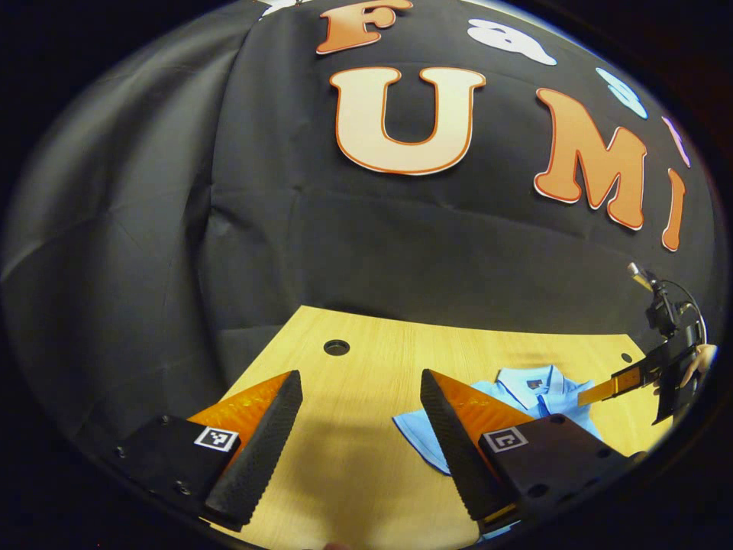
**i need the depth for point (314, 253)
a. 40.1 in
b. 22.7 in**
b

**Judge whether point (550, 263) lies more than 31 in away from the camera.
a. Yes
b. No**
b

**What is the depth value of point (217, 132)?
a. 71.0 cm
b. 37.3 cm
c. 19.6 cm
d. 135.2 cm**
b

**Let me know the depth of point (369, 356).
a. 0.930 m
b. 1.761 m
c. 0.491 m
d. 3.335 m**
c

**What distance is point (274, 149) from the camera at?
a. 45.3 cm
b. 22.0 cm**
a

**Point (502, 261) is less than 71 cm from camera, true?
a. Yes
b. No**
a

